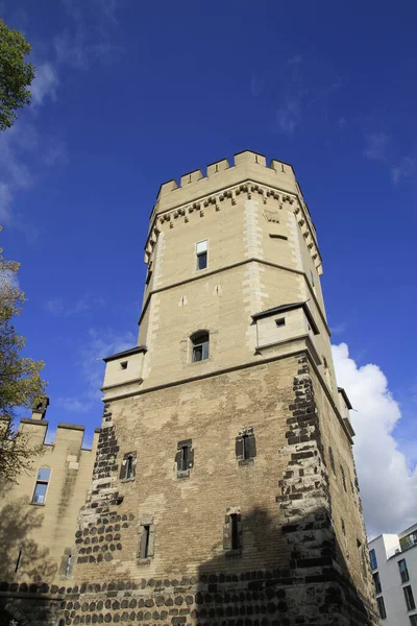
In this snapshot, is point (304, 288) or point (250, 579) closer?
point (250, 579)

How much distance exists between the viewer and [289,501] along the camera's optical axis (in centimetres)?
1142

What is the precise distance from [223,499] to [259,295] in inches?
250

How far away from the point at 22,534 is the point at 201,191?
45.3 ft

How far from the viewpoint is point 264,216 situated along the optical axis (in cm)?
1884

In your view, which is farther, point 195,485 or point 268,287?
point 268,287

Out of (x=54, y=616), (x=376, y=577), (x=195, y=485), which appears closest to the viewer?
(x=195, y=485)

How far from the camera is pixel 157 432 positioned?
1438cm

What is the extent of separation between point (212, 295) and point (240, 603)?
905cm

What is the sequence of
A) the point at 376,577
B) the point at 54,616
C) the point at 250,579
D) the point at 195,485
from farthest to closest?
the point at 376,577, the point at 54,616, the point at 195,485, the point at 250,579

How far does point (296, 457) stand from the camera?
12.0 metres

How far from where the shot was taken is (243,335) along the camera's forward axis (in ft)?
49.6

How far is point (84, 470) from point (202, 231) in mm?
9678

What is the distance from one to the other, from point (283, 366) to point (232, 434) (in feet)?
7.37

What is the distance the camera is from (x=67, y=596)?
12.6m

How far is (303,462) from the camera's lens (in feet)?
38.8

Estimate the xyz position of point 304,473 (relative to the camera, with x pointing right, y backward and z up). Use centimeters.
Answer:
(218, -1166, -362)

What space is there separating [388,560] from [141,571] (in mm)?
43235

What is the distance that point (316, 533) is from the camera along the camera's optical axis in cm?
1077

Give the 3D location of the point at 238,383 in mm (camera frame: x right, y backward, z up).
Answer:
(814, -14102, -1928)

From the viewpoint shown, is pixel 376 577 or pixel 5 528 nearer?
pixel 5 528

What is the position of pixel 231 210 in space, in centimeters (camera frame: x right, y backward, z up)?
(87, -1917, 382)

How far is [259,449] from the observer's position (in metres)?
12.5
